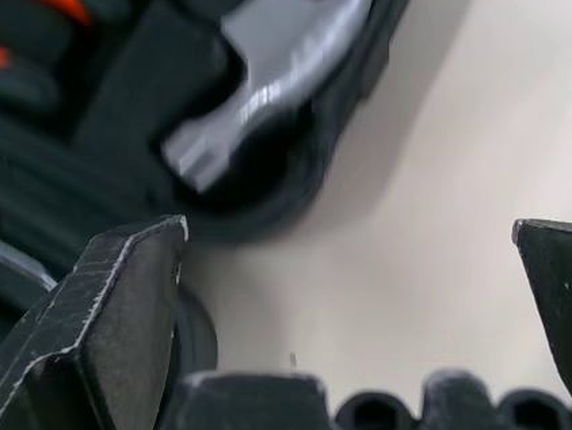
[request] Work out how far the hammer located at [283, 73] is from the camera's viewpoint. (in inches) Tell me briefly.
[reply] Seen from the camera, the hammer located at [283, 73] lies at a depth of 5.9 inches.
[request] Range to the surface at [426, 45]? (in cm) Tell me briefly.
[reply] Relative to the camera, the surface at [426, 45] sits at a depth of 16.8 centimeters.
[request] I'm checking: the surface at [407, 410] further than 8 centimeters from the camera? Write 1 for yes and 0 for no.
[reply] 0
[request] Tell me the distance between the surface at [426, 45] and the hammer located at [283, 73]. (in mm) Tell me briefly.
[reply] The surface at [426, 45] and the hammer located at [283, 73] sit about 51 millimeters from each other.
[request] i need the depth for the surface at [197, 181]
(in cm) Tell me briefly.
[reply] Relative to the camera, the surface at [197, 181] sits at a depth of 15.0 centimeters.
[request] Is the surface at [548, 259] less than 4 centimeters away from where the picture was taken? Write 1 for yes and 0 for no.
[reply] 0
